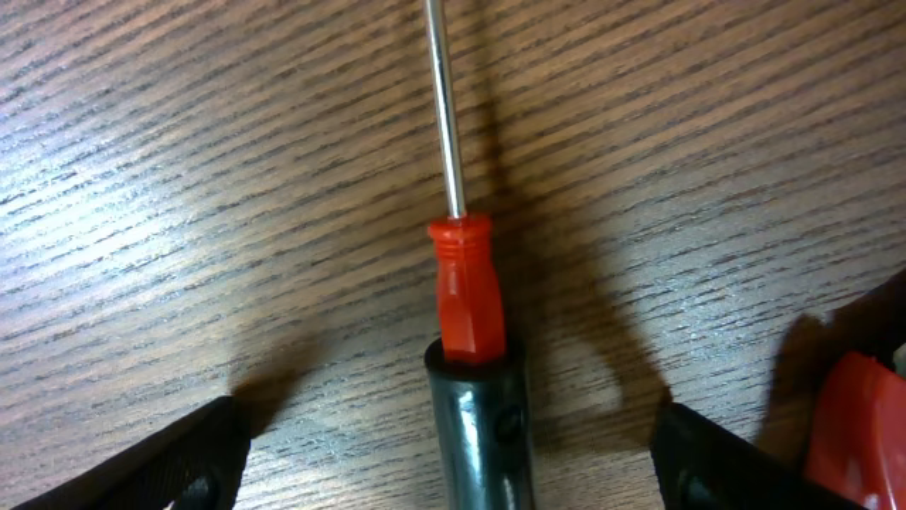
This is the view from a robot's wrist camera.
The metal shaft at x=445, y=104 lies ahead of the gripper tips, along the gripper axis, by 0.2 inches.
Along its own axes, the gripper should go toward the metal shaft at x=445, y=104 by 0.0 inches left and 2.4 inches up.
